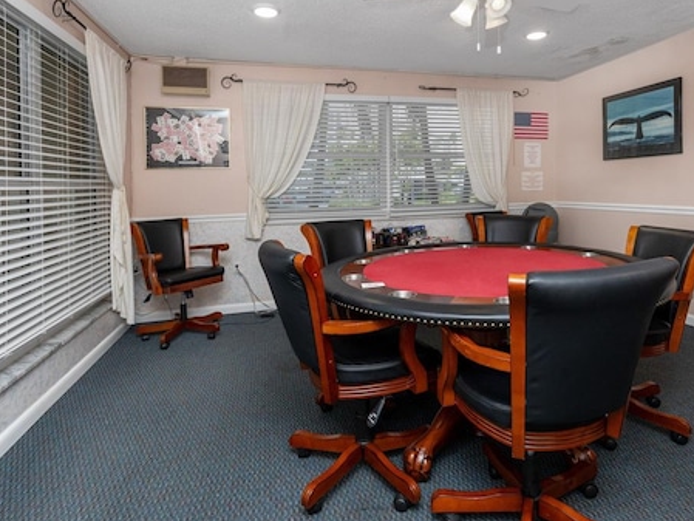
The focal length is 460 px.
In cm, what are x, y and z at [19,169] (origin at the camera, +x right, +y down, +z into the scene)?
(-171, -48, 259)

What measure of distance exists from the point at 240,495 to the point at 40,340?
169 cm

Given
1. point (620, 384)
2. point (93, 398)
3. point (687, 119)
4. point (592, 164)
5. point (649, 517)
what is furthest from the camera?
point (592, 164)

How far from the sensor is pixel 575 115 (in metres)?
4.81

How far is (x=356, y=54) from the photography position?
4146 mm

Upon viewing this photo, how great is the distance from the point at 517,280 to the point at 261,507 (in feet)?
4.38

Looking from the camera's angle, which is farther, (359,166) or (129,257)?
(359,166)

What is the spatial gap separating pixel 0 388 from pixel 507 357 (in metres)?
2.26

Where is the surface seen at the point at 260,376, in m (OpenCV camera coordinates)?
(-0.55, 0.76, 3.04)

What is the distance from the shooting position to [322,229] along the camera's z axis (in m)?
3.14

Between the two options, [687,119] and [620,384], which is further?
[687,119]

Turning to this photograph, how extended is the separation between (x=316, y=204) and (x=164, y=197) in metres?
1.41

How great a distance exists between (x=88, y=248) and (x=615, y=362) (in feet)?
11.2

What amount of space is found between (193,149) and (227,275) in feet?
4.05

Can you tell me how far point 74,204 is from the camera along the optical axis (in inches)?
127

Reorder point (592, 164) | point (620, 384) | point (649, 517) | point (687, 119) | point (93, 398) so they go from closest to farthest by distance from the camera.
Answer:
point (620, 384) < point (649, 517) < point (93, 398) < point (687, 119) < point (592, 164)

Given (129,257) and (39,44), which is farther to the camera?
(129,257)

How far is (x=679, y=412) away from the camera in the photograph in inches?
87.7

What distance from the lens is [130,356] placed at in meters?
3.53

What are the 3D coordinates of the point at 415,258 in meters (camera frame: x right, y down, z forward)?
(0.40, -0.01, 2.58)

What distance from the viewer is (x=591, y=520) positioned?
1.48 meters

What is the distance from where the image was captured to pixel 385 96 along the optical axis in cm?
470

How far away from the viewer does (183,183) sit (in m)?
4.46
